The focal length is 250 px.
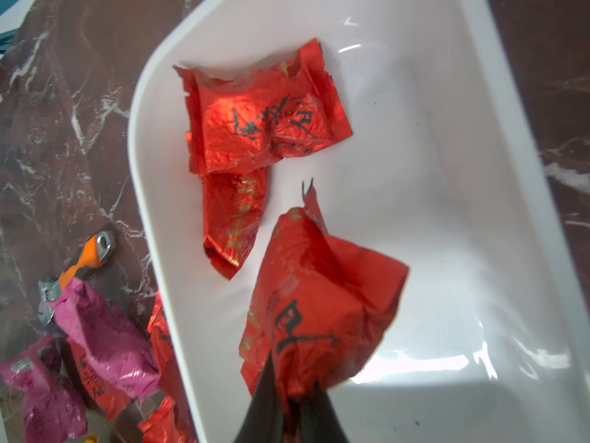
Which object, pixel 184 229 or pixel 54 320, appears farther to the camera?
pixel 54 320

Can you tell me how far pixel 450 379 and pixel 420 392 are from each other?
0.019 m

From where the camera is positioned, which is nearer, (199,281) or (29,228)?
(199,281)

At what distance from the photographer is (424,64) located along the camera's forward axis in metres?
0.133

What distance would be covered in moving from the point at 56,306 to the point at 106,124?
0.172m

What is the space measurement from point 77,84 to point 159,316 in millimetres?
254

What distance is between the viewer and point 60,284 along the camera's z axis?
0.291 m

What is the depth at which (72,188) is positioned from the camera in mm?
284

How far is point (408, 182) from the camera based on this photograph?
141 mm

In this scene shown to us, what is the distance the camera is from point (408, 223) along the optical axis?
0.467 feet

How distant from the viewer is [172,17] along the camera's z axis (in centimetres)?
20.1

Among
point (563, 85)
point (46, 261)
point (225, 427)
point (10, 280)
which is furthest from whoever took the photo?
point (10, 280)

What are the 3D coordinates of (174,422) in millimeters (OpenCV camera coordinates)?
(-106, 165, 218)

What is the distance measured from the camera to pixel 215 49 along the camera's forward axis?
0.123 metres

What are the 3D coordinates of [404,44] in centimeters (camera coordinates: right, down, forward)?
(5.9, -8.9, 13.6)

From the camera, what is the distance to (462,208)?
0.132 m

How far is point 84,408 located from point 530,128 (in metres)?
0.494
